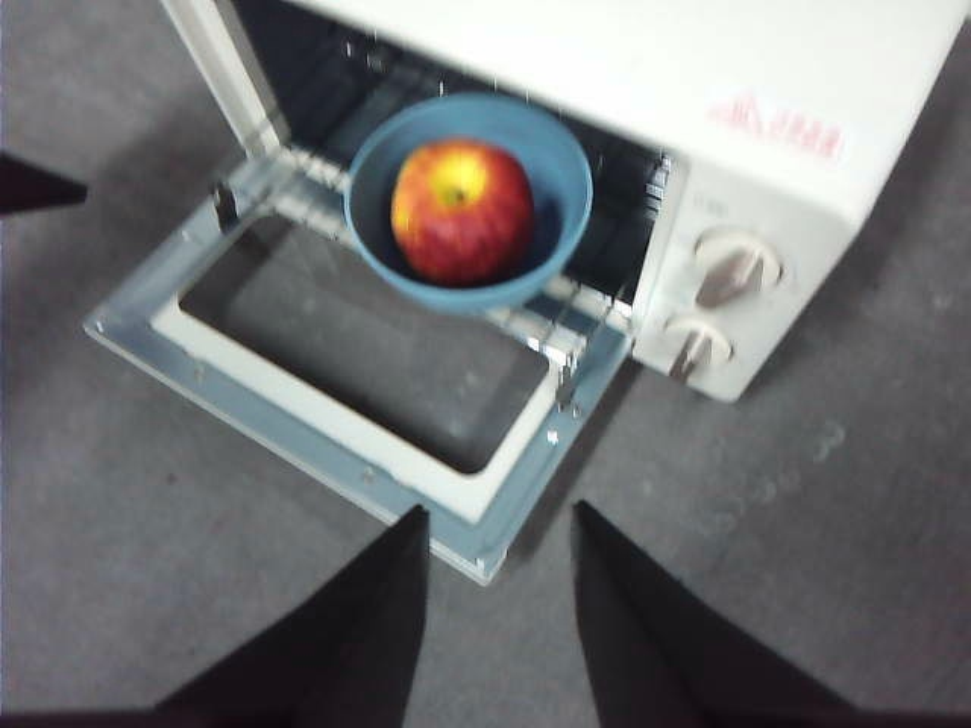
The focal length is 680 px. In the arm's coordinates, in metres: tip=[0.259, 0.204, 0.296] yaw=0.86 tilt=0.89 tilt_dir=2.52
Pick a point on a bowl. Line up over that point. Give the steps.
Bowl: pixel (565, 175)
Where the gripper would land: (545, 671)
Offset right in the image ~ 0.019 m
Offset up in the image ~ 0.211 m
Image right, in the arm's axes = (cos(yaw), sin(yaw)) = (cos(0.86), sin(0.86)) = (0.652, 0.758)
Image up, in the arm's axes = (-sin(yaw), cos(yaw)) = (-0.758, 0.652)
Move = offset right * image right + offset up * image up = 0.019 * (0.652, 0.758) + 0.211 * (-0.758, 0.652) = (-0.148, 0.152) m
New position = tip + move = (0.259, 0.204) + (-0.148, 0.152) = (0.111, 0.356) m
Length of the move = sqrt((-0.148)**2 + 0.152**2) = 0.212 m
Already lined up (within 0.02 m)? 0.212 >= 0.02, so no
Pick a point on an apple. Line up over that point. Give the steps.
Apple: pixel (463, 211)
Where the gripper would land: (545, 671)
Offset right in the image ~ -0.030 m
Offset up in the image ~ 0.188 m
Image right, in the arm's axes = (cos(yaw), sin(yaw)) = (cos(0.86), sin(0.86)) = (0.652, 0.758)
Image up, in the arm's axes = (-sin(yaw), cos(yaw)) = (-0.758, 0.652)
Move = offset right * image right + offset up * image up = -0.030 * (0.652, 0.758) + 0.188 * (-0.758, 0.652) = (-0.162, 0.100) m
New position = tip + move = (0.259, 0.204) + (-0.162, 0.100) = (0.097, 0.304) m
Length of the move = sqrt((-0.162)**2 + 0.100**2) = 0.190 m
Already lined up (within 0.02 m)? 0.190 >= 0.02, so no
